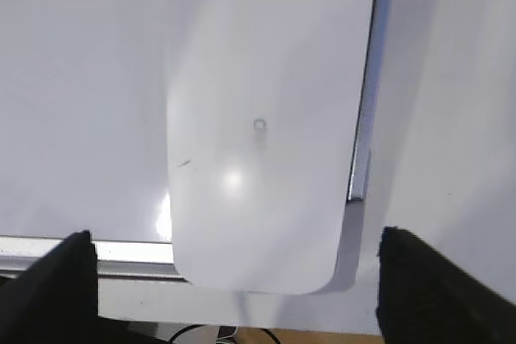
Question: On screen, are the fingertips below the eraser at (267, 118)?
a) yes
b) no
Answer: a

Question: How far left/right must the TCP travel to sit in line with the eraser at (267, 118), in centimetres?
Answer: right: 1.2cm

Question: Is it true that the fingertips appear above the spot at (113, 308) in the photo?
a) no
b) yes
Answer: b

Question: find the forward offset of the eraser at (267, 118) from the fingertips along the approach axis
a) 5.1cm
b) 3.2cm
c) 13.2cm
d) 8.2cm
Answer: a

